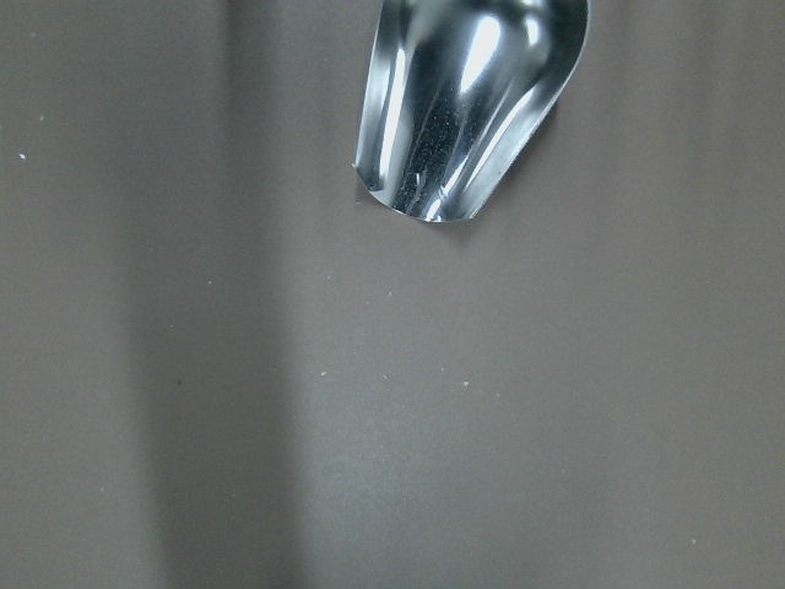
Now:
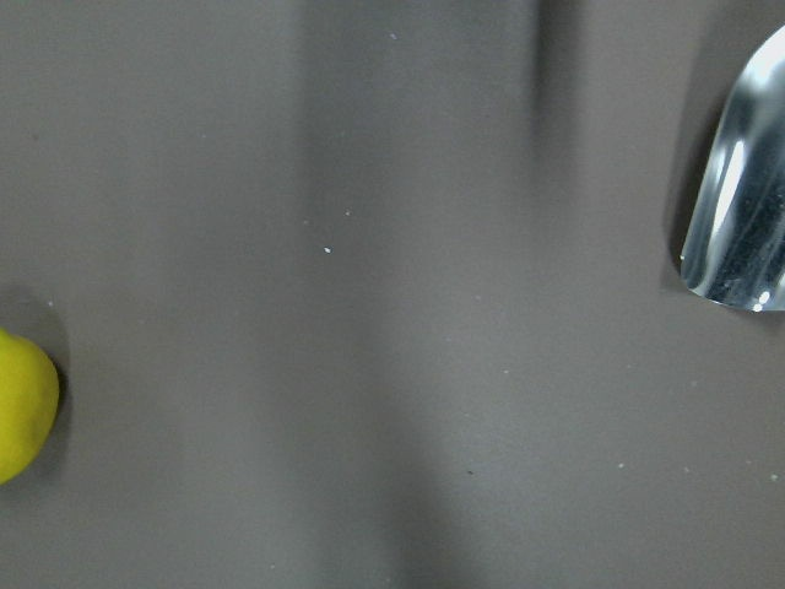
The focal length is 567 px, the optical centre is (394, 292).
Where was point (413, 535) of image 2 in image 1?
[130, 443]
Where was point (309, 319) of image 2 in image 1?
[11, 228]
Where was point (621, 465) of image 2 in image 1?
[324, 372]
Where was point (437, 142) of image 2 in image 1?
[128, 48]
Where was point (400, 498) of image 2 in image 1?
[114, 408]
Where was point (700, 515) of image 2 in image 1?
[400, 419]
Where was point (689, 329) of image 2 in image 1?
[382, 240]
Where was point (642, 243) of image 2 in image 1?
[333, 155]
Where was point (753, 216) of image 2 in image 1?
[425, 127]
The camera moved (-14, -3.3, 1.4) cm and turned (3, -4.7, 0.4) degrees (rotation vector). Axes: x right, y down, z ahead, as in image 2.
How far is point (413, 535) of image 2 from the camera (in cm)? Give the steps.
Match in image 1: (130, 443)
Lens distortion: small
With the camera's turn undone = (130, 443) rotated by (-3, 4.7, -0.4) degrees = (182, 471)
Disparity in x = 182 − 413 = -231 px
Pixels from centre = 182 − 394 = -212 px
Depth = (focal length × move right − pixels from centre × move ahead) / disparity = (567 × (-14) − (-212) × 1.4) / (-231) = (-7938 − (-296.8)) / (-231) = -7641.2 / (-231) = 33.1 cm
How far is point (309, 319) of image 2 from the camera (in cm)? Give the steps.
Match in image 1: (11, 228)
Lens distortion: small
With the camera's turn undone = (11, 228) rotated by (-3, 4.7, -0.4) degrees = (76, 263)
Disparity in x = 76 − 309 = -233 px
Pixels from centre = 76 − 394 = -318 px
Depth = (focal length × move right − pixels from centre × move ahead) / disparity = (567 × (-14) − (-318) × 1.4) / (-233) = (-7938 − (-445.2)) / (-233) = -7492.8 / (-233) = 32.2 cm
